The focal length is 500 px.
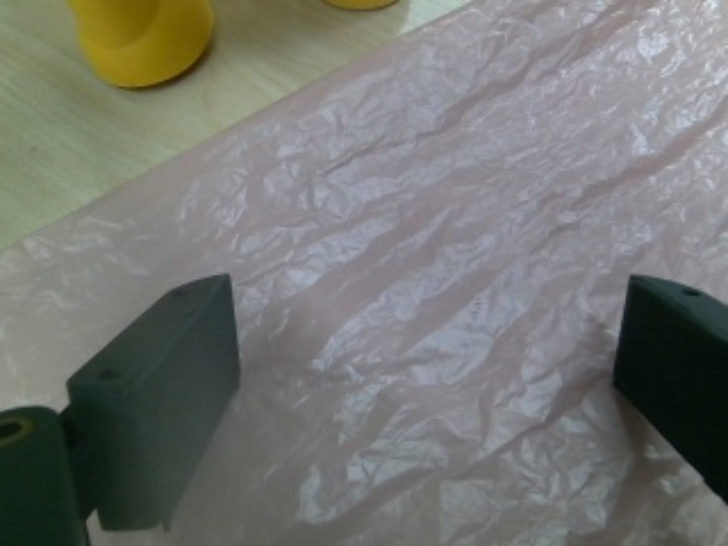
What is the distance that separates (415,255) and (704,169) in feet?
0.27

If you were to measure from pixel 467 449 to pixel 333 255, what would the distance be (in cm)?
5.4

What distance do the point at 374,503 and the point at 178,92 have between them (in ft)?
0.42

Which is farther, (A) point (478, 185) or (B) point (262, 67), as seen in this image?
(B) point (262, 67)

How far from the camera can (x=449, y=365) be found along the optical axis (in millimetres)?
107

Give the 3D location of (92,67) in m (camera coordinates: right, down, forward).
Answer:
(-0.086, -0.065, 0.158)

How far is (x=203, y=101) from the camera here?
5.83 inches

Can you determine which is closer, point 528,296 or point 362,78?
point 528,296

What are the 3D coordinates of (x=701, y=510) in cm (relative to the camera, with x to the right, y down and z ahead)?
(6.5, 4.6, 9.2)

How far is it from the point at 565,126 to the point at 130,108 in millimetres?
127

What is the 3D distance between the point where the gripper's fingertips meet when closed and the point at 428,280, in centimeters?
0.8

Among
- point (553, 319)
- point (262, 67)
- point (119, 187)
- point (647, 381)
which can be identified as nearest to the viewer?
point (647, 381)

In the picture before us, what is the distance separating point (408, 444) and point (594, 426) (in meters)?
0.04

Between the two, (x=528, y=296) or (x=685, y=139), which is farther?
(x=685, y=139)

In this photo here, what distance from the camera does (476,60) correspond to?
0.15m

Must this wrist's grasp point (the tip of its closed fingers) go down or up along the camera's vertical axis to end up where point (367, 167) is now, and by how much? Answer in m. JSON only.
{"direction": "up", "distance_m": 0.037}

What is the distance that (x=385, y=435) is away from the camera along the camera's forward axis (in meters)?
0.10

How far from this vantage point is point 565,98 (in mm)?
143

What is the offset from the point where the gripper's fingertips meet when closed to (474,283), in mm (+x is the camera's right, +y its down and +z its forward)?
(13, -6, 4)

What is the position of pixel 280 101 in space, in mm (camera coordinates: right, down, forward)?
(-24, -51, 146)

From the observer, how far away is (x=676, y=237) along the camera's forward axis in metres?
0.12

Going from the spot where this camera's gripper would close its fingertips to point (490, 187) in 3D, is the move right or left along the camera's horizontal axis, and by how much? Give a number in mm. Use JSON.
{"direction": "right", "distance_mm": 20}

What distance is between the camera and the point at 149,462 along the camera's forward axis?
0.07m

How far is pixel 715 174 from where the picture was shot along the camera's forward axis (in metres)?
0.13

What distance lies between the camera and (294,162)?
0.443 ft

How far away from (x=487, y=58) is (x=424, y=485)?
4.95 inches

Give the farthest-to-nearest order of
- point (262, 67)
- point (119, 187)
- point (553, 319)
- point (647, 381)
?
1. point (262, 67)
2. point (119, 187)
3. point (553, 319)
4. point (647, 381)
